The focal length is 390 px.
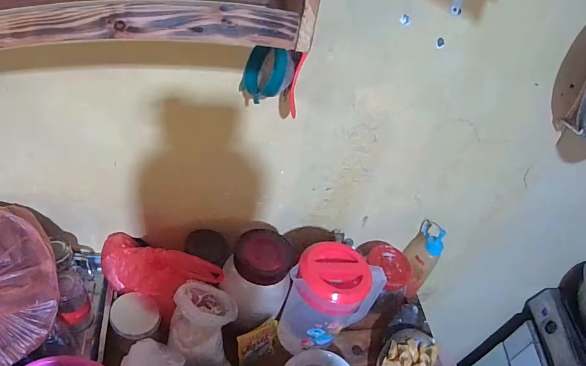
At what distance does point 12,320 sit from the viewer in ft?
1.572

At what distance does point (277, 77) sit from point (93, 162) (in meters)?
0.356

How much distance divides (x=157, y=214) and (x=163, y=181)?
0.093 m

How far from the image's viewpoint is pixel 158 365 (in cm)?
54.3

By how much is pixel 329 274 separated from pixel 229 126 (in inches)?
11.36

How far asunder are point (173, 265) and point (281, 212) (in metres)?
0.254

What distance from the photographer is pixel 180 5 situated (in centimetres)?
30.6

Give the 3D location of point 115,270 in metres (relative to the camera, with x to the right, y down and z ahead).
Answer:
(-0.326, 0.159, 0.661)

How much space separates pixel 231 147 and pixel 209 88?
0.123 m

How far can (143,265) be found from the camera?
0.608 m

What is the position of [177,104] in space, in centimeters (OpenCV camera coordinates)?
(-17.1, -12.4, 58.1)

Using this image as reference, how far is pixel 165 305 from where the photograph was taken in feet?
2.079

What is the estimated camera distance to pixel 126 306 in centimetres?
60.6

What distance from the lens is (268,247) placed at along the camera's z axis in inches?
26.87

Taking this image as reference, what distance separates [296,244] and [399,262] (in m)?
0.235

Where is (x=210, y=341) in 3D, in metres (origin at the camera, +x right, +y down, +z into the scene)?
(-0.139, 0.278, 0.637)

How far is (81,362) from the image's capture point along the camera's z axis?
540 millimetres

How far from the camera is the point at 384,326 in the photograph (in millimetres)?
832
